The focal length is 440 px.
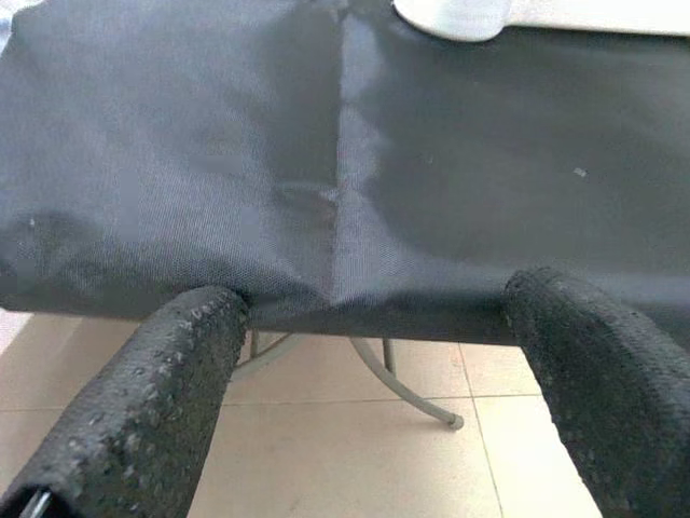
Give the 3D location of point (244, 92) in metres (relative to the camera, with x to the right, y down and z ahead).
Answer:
(-0.038, -0.059, 0.156)

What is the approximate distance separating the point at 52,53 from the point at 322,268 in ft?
0.491

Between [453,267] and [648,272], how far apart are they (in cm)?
5.8

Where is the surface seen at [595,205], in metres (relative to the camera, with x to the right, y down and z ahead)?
(0.080, -0.017, 0.141)

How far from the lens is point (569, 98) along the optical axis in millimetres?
183

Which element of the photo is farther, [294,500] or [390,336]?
[294,500]

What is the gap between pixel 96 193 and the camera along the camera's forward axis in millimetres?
115

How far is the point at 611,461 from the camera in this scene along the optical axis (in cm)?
6.6

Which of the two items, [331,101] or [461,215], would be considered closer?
[461,215]

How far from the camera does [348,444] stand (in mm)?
739

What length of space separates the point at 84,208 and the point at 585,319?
0.118m

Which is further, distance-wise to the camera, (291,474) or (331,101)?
(291,474)

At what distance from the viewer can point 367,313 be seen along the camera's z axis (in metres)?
0.108

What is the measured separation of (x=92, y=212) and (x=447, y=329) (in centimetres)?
9.6

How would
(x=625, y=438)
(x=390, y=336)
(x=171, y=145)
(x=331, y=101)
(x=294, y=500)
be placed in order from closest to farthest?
(x=625, y=438) → (x=390, y=336) → (x=171, y=145) → (x=331, y=101) → (x=294, y=500)

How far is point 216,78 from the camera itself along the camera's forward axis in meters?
0.159

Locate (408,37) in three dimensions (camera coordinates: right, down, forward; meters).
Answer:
(0.027, -0.101, 0.200)

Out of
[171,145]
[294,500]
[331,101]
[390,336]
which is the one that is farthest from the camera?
[294,500]

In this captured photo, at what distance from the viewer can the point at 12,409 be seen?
69.0cm

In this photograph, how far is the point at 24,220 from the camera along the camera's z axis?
11.0cm

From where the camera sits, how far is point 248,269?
0.107 m

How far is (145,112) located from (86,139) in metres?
0.021

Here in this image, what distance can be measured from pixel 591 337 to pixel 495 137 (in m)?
0.105
